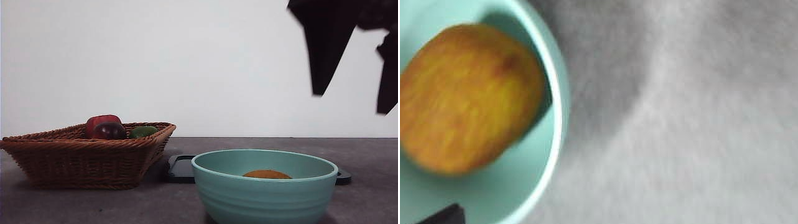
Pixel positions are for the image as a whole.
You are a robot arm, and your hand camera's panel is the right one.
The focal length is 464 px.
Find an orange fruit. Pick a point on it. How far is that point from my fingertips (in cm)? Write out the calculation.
Where the fingertips would meet: pixel (638, 217), depth ≈ 12.3 cm
Orange fruit: pixel (464, 97), depth ≈ 19.4 cm
Forward = object depth - fingertip depth = 19.4 - 12.3 = 7.1 cm
Right of the fingertips ≈ -7.2 cm
Down from the fingertips ≈ -3.3 cm
Distance = √(forward² + right² + down²) = √(7.1² + (-7.2)² + (-3.3)²) = 10.6 cm
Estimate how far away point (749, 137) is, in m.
0.221
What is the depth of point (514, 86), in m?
0.197
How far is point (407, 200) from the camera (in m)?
0.214
